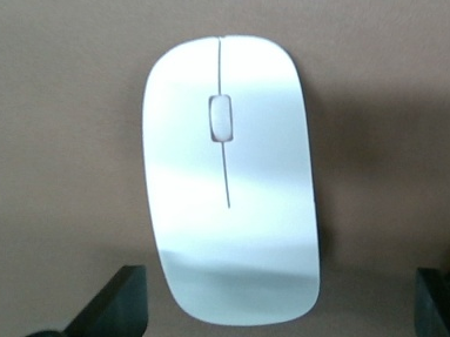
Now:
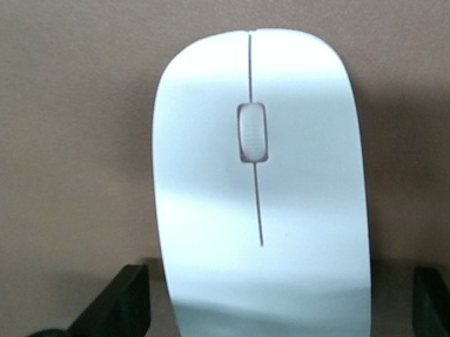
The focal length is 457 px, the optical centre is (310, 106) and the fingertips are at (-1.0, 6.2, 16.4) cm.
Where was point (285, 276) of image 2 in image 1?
[248, 233]
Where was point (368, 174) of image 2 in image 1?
[318, 154]
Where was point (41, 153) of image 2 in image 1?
[54, 137]
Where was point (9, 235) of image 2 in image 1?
[29, 204]
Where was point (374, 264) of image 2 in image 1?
[320, 227]
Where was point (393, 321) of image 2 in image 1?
[339, 276]
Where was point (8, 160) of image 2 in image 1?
[27, 143]
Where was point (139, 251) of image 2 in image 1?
[135, 217]
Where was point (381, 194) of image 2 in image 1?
[328, 171]
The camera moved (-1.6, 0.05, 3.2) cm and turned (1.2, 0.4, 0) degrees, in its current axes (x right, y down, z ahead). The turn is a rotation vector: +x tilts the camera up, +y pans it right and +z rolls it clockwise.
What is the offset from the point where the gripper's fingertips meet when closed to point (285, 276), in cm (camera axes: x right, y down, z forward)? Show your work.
Match in image 1: (248, 233)
Lens distortion: small
Without the rotation = (248, 233) rotated by (-1.2, -0.4, 0) degrees = (244, 244)
Shift in x = 244 - 285 = -41 px
Pixels from centre = 244 - 310 = -66 px
Depth = (focal length * move right - pixels from centre * move ahead) / shift = (457 * (-1.6) - (-66) * 3.2) / (-41) = (-731.2 - (-211.2)) / (-41) = -520 / (-41) = 12.7 cm
Right of the camera = (x - centre x) * depth / focal length = (285 - 310) * 12.7 / 457 = -0.7 cm
Down from the camera = (y - centre y) * depth / focal length = (276 - 106) * 12.7 / 457 = 4.7 cm
Offset = (right, down, depth) - fingertips = (-0.7, 4.7, 12.7) - (-1.0, 6.2, 16.4) = (0.3, -1.5, -3.7) cm
Between the fingers? maybe
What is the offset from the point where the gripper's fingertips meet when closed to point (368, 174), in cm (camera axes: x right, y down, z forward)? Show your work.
Match in image 1: (318, 154)
Lens distortion: small
Without the rotation = (318, 154) rotated by (-1.2, -0.4, 0) degrees = (315, 164)
Shift in x = 315 - 368 = -53 px
Pixels from centre = 315 - 310 = 5 px
Depth = (focal length * move right - pixels from centre * move ahead) / shift = (457 * (-1.6) - 5 * 3.2) / (-53) = (-731.2 - 16) / (-53) = -747.2 / (-53) = 14.1 cm
Right of the camera = (x - centre x) * depth / focal length = (368 - 310) * 14.1 / 457 = 1.8 cm
Down from the camera = (y - centre y) * depth / focal length = (174 - 106) * 14.1 / 457 = 2.1 cm
Offset = (right, down, depth) - fingertips = (1.8, 2.1, 14.1) - (-1.0, 6.2, 16.4) = (2.8, -4.1, -2.3) cm
Between the fingers? no
